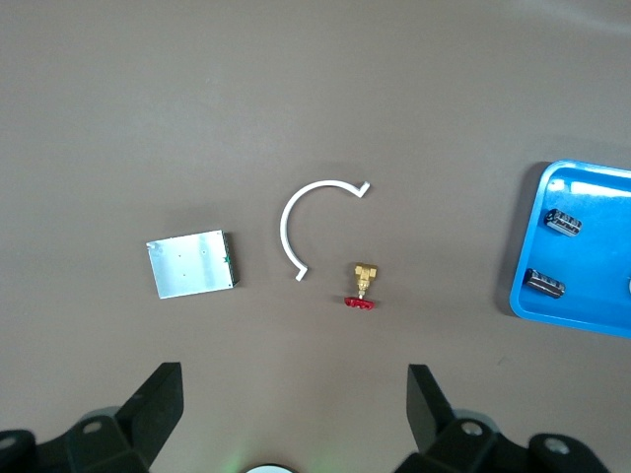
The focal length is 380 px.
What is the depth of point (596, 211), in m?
0.627
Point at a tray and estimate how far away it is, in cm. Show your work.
Location: (592, 257)
Opposite edges: (561, 325), (589, 164)
Span in pixels = sqrt((589 - 561)^2 + (325 - 164)^2) = 163 px
Physical span ≈ 26.3 cm
Distance from the camera = focal length * physical span / span in pixels = 380 * 26.3 / 163 = 61.3 cm
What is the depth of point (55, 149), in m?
0.649
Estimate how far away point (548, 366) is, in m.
0.671
